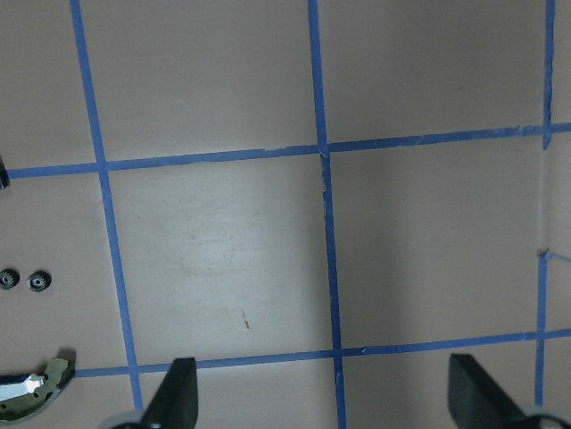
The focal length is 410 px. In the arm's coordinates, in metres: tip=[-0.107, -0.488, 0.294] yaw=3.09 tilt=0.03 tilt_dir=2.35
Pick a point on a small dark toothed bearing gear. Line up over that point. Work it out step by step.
Small dark toothed bearing gear: pixel (40, 281)
Going straight down, the gripper lands at: (295, 231)
Gap right in the image ≈ -0.286 m
Gap up in the image ≈ -0.048 m
Image right, in the arm's axes = (cos(yaw), sin(yaw)) = (cos(3.09), sin(3.09)) = (-0.999, 0.052)
Image up, in the arm's axes = (-sin(yaw), cos(yaw)) = (-0.052, -0.999)
Move = gap right · image right + gap up · image up = -0.286 · (-0.999, 0.052) + (-0.048) · (-0.052, -0.999) = (0.288, 0.033) m
Target = tip + move = (-0.107, -0.488) + (0.288, 0.033) = (0.181, -0.455) m
Length of the move = √(0.288² + 0.033²) = 0.290 m
Already lined up (within 0.02 m)? 0.290 ≥ 0.02, so no
